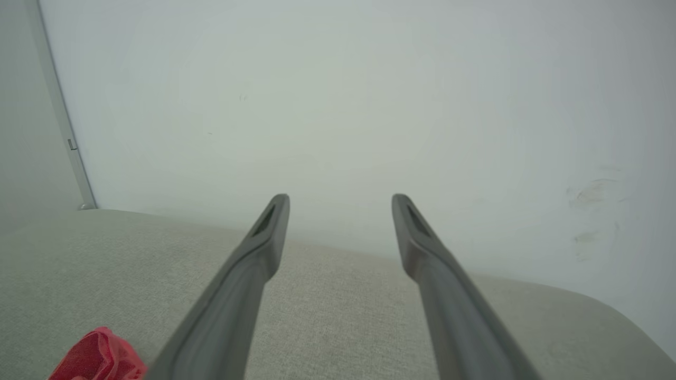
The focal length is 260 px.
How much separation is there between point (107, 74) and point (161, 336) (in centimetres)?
78.7

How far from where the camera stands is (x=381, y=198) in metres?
0.59

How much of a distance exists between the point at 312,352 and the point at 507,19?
0.57 metres

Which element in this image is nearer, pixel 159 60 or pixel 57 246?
pixel 57 246

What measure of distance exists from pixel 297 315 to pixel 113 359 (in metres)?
0.17

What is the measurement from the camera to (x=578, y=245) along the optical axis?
505mm

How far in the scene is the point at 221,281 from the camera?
0.07 meters

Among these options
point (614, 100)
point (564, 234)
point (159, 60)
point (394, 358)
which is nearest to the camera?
point (394, 358)

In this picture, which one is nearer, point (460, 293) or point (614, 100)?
point (460, 293)

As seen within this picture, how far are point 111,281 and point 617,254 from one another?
0.89 meters

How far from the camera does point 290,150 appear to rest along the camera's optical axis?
2.015 feet

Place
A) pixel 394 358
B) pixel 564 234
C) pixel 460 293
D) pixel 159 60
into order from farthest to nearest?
pixel 159 60 > pixel 564 234 > pixel 394 358 > pixel 460 293

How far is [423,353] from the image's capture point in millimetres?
271

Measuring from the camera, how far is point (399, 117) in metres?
0.52

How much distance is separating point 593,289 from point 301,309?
62.2 centimetres

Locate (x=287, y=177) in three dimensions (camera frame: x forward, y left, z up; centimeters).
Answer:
(63.8, 12.0, 2.5)

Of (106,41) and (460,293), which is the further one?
(106,41)

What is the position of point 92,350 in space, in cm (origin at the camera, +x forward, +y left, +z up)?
(19.7, 19.7, -13.2)

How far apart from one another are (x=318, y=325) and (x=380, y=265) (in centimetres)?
16.2

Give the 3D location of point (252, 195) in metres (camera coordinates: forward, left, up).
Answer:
(0.685, 0.221, -0.022)

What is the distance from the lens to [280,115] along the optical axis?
0.59 m

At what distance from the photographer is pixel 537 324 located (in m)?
0.32

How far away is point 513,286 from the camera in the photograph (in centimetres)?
39.4
